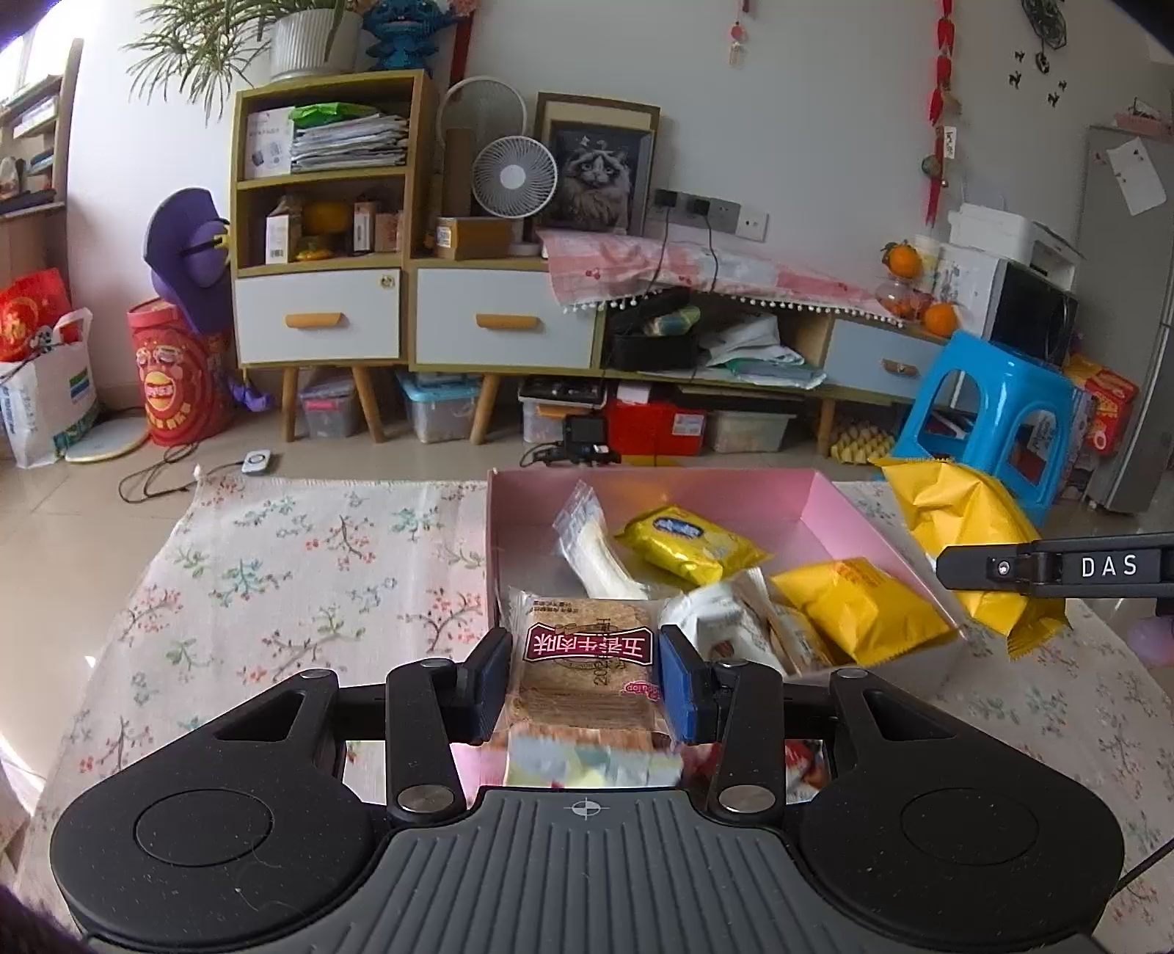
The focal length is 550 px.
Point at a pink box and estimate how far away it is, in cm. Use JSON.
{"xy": [792, 511], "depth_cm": 42.1}
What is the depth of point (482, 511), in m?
0.402
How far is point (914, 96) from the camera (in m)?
1.055
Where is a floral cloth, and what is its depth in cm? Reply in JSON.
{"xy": [275, 577], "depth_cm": 31.0}
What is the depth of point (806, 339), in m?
1.217
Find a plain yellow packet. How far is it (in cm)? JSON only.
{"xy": [866, 610], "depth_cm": 25.4}
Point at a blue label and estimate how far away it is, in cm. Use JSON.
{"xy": [670, 525], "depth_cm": 36.1}
